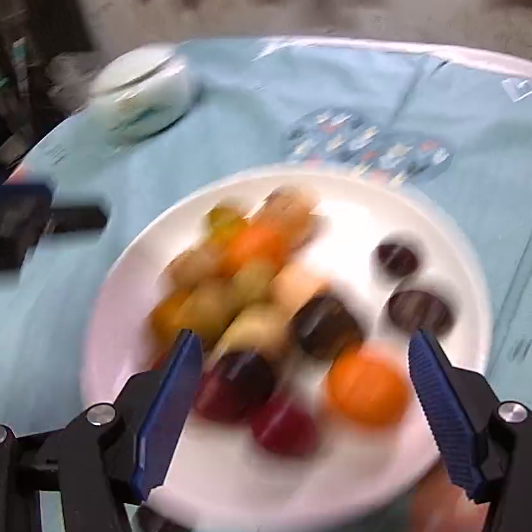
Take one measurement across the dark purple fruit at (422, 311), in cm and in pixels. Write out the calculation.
Real size: about 3.9 cm
Edges: (386, 308), (453, 315)
Size in the image = sqrt((453 - 386)^2 + (315 - 308)^2) = 67 px
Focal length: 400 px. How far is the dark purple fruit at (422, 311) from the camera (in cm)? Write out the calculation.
Depth = focal length * real size / size in the image = 400 * 3.9 / 67 = 23.3 cm
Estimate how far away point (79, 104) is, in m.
1.057
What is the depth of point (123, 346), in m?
0.244
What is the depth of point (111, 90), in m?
0.400
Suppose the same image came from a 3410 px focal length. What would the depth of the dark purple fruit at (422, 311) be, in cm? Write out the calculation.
Depth = focal length * real size / size in the image = 3410 * 3.9 / 67 = 198.5 cm
